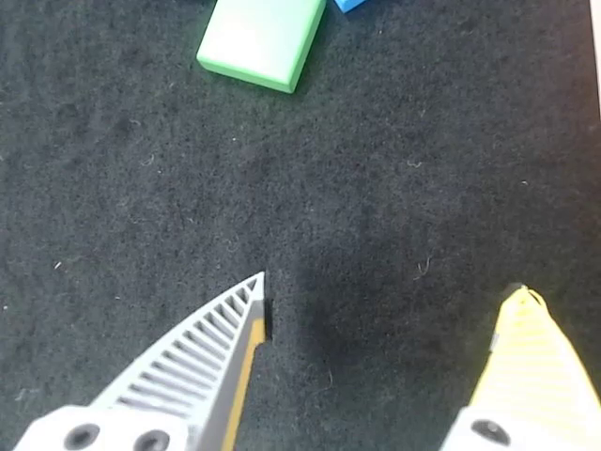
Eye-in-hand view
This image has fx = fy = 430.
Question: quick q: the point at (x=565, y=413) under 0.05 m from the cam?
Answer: No.

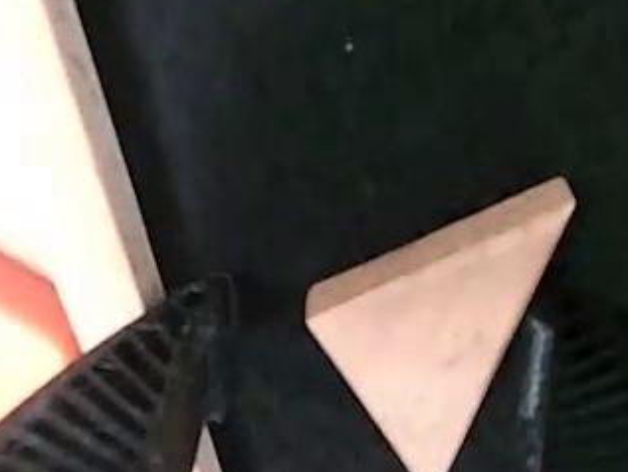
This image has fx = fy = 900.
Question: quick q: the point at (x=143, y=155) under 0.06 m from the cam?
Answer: No.

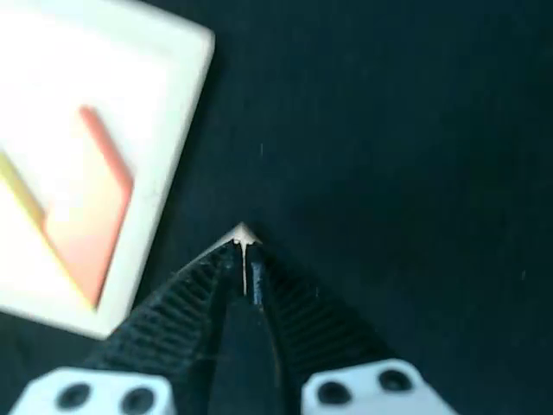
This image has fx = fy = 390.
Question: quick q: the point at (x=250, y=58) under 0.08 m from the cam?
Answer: No.

